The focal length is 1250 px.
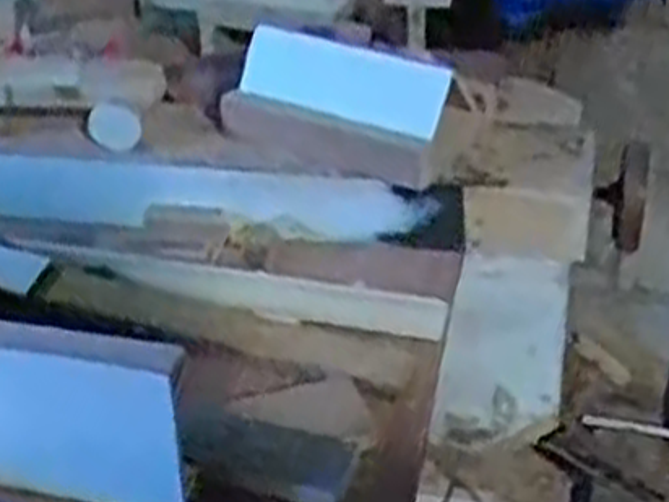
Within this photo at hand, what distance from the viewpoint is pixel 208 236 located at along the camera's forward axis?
110.6 cm

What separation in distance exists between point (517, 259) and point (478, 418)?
192 millimetres

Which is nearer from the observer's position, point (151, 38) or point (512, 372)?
point (512, 372)

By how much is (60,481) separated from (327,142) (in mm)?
424

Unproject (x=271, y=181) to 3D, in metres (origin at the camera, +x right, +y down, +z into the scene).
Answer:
(-0.056, -0.062, 1.118)

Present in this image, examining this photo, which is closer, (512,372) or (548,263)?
(512,372)

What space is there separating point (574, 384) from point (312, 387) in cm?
123.9

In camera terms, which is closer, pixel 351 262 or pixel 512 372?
pixel 512 372

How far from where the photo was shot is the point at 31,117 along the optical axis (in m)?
1.15

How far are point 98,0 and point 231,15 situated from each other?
233mm

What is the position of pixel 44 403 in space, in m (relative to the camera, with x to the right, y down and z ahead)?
(-0.177, 0.093, 0.758)

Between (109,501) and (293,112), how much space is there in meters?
0.43

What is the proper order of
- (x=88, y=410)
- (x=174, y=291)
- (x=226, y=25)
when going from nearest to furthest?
(x=88, y=410), (x=174, y=291), (x=226, y=25)

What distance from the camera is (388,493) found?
82.4cm

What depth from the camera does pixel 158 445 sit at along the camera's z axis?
0.75 metres

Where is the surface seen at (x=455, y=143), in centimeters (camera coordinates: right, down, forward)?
(10.3, -9.1, 106.5)

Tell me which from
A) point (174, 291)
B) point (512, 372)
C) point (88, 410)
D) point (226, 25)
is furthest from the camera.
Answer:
point (226, 25)

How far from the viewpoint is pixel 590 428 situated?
1865 mm

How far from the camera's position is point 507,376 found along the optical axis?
0.90 metres

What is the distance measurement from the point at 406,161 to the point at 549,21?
64.1 centimetres

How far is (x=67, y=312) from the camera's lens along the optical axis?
3.258 ft

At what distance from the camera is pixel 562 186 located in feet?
3.50

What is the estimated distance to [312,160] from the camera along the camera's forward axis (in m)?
1.10
